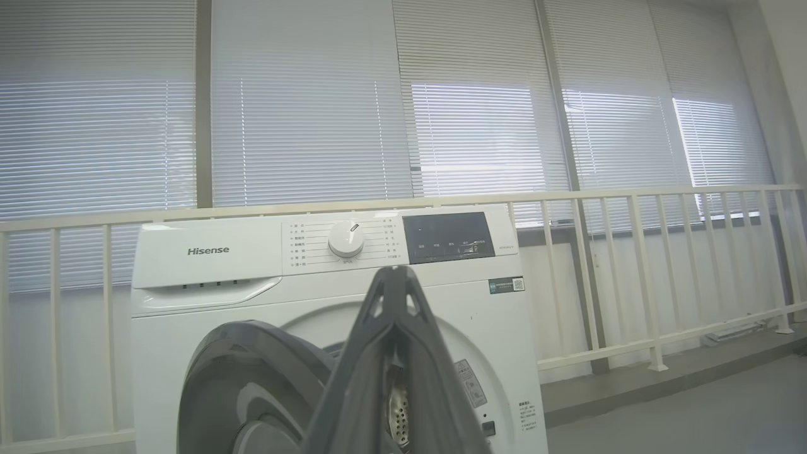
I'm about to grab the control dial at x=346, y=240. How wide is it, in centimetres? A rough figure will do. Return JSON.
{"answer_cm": 5}
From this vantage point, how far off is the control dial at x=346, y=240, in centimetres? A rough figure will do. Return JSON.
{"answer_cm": 47}
